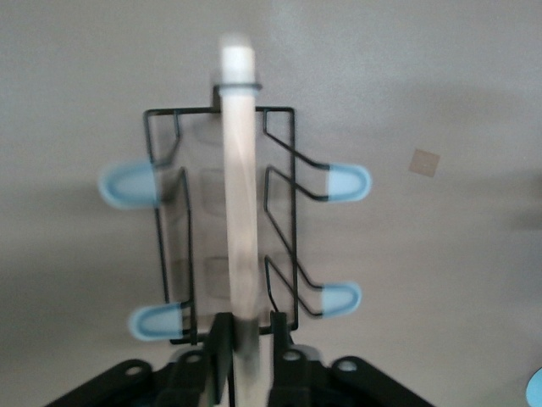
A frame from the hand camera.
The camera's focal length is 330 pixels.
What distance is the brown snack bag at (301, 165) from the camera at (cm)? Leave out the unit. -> No brown snack bag visible.
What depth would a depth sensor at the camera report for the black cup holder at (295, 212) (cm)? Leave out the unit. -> 33.0
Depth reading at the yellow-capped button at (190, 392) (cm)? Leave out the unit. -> Yellow-capped button not visible.
